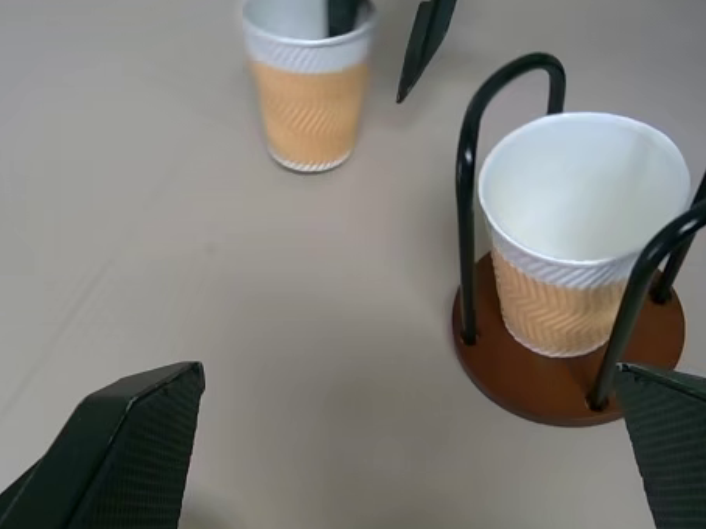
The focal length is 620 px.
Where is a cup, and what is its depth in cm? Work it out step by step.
Location: (313, 73)
Edge pixels: (255, 76), (367, 76)
Apparent size = 367 - 255 = 112 px
Real size ~ 6.2 cm
Depth = focal length * real size / apparent size = 620 * 6.2 / 112 = 34.3 cm
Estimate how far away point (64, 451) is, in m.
0.068
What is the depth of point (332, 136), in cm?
35.7
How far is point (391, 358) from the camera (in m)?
0.310
